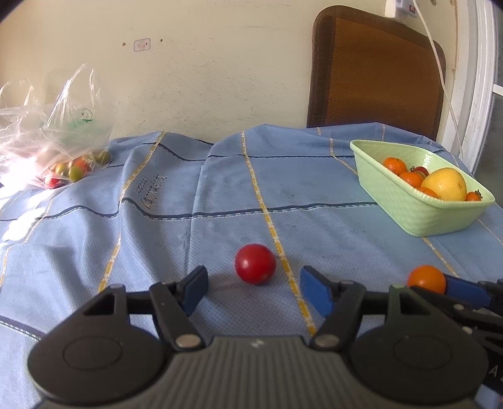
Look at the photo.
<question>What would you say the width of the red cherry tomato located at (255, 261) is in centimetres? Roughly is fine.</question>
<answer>3 centimeters.</answer>
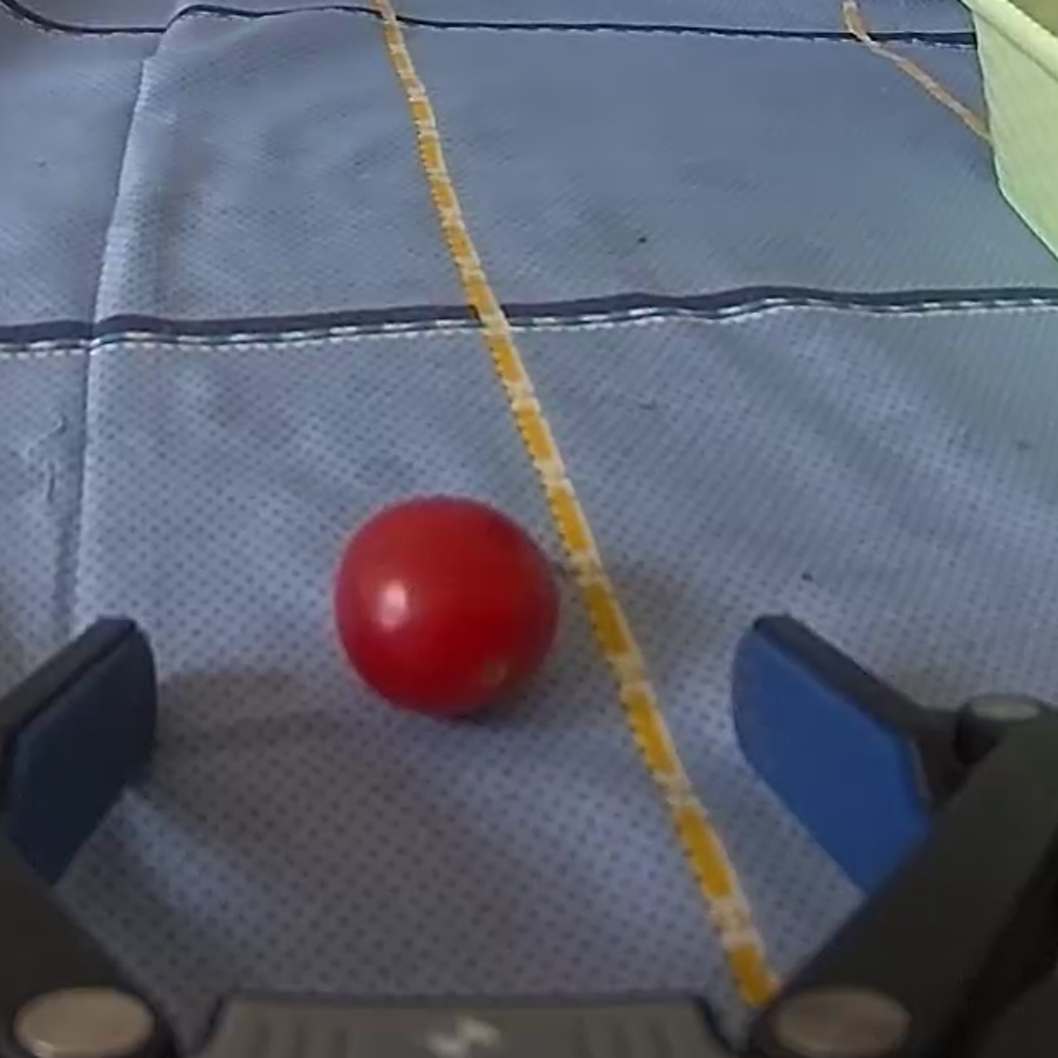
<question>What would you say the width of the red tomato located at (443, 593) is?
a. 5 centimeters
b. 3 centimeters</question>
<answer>b. 3 centimeters</answer>
